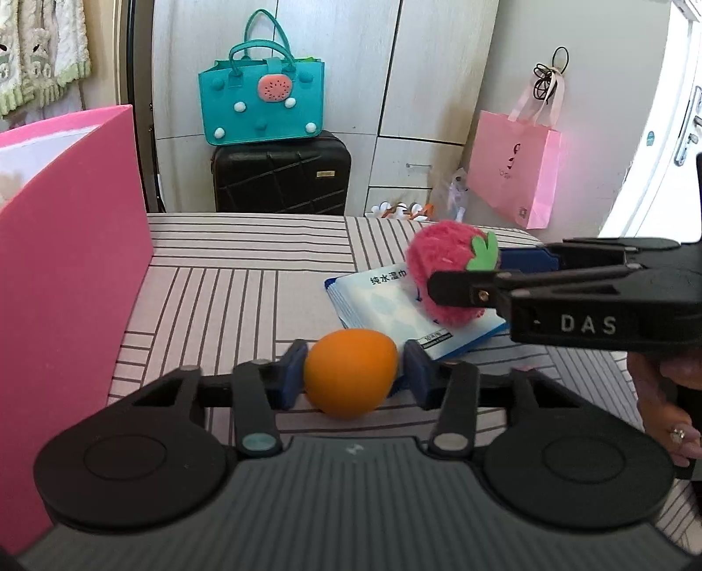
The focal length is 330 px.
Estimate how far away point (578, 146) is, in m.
0.600
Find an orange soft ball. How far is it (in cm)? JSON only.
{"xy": [352, 365], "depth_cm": 12.7}
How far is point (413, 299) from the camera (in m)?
0.202
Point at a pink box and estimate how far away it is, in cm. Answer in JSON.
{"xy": [77, 248], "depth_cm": 10.4}
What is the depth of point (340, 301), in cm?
20.1
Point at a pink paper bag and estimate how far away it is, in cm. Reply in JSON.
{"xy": [513, 171], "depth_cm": 75.6}
